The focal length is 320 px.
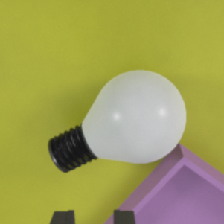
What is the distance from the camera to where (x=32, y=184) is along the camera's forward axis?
10.05 inches

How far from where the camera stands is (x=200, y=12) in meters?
0.206

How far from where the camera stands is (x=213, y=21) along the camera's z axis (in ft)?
0.682

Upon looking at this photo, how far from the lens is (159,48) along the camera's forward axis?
21.5cm

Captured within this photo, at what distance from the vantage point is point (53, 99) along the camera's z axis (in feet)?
0.752
